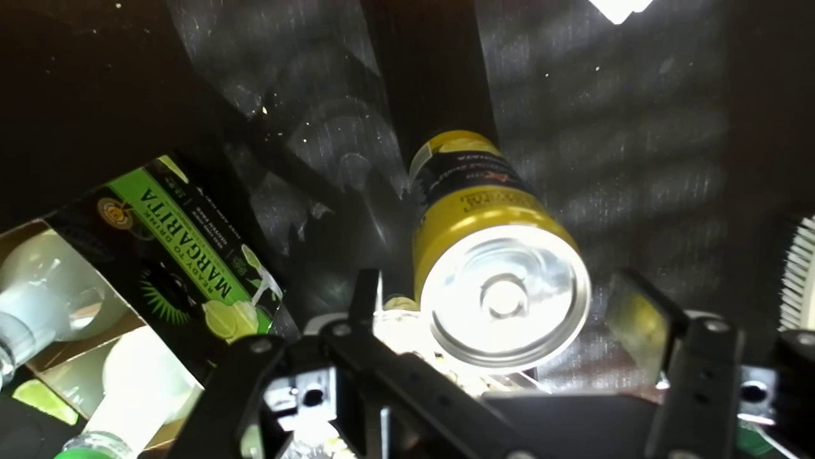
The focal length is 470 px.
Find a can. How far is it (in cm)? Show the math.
Pixel: (502, 282)
Edge pixels: (420, 309), (542, 206)
Span in the image = √((542 - 420)² + (309 - 206)²) = 160 px
Physical span ≈ 5.4 cm
Distance = focal length · physical span / span in the image = 470 · 5.4 / 160 = 15.9 cm
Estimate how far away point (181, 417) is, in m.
0.21
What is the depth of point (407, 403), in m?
0.09
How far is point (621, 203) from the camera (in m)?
0.30
